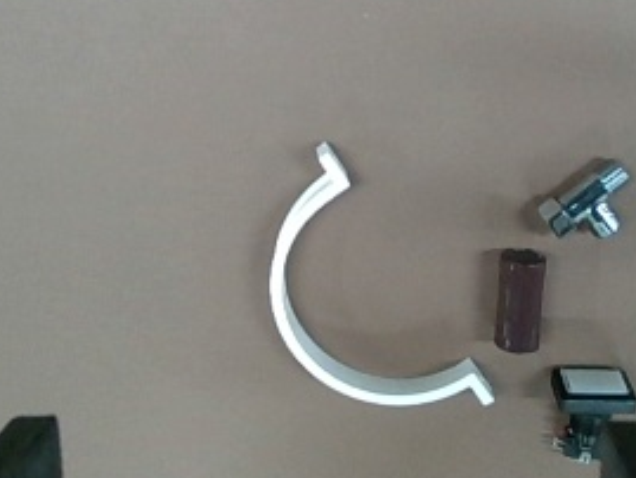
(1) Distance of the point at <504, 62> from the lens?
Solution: I'd estimate 55.4 centimetres.
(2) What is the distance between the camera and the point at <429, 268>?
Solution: About 59.9 centimetres.
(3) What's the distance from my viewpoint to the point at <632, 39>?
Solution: Close to 54.6 centimetres.
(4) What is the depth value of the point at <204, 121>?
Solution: I'd estimate 57.2 centimetres.
